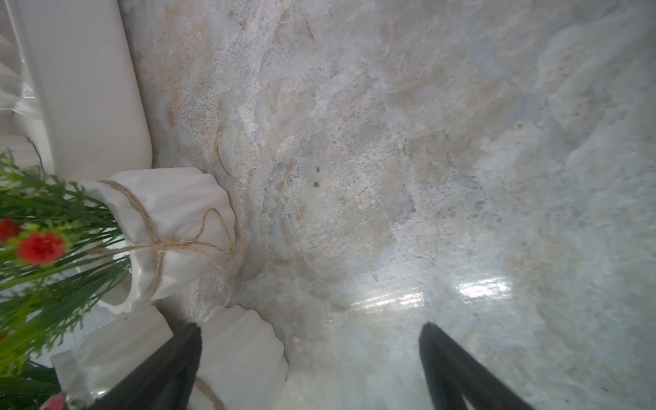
[INFO] point (47,185)-to-point (115,257) depth gap: 5.2 cm
[INFO] point (407,296) range from camera: 17.0 cm
[INFO] point (107,259) observed depth: 15.4 cm
[INFO] depth at point (462,274): 15.3 cm
